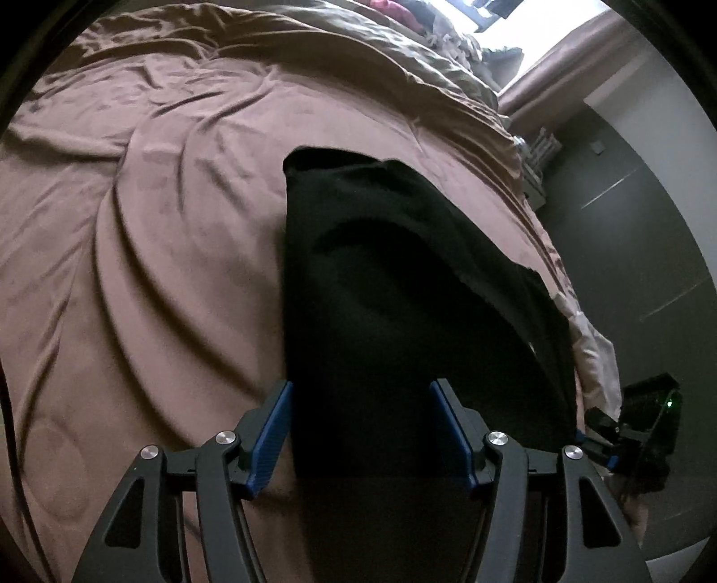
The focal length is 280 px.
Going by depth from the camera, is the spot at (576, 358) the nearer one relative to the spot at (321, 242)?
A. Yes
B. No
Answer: B
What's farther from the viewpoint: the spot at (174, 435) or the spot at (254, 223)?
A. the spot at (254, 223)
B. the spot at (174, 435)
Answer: A
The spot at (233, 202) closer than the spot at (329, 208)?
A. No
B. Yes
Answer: A
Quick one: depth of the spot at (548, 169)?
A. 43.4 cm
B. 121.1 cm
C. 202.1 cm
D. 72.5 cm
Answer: B
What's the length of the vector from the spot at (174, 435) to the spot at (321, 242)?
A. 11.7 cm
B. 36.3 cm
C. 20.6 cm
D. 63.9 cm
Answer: A
